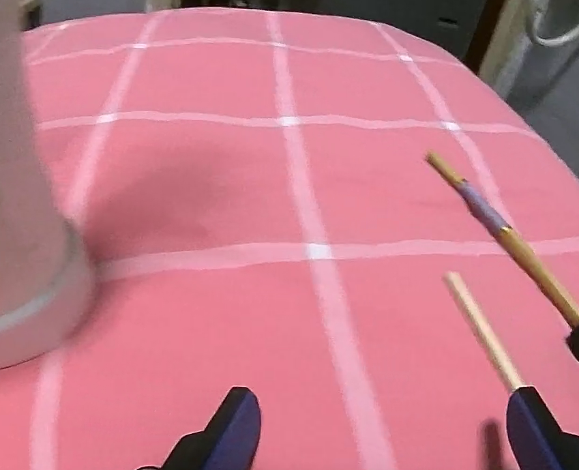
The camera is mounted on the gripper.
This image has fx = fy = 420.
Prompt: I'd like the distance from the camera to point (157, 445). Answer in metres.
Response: Looks like 0.112 metres.

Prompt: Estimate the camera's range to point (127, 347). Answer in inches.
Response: Maybe 5.4 inches.

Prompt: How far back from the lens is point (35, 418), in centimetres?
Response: Looks like 11.4 centimetres.

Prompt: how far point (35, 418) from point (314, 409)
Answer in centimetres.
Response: It's about 9.8 centimetres.

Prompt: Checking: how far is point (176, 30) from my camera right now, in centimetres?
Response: 31.6 centimetres or so.

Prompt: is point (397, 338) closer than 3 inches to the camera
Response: no

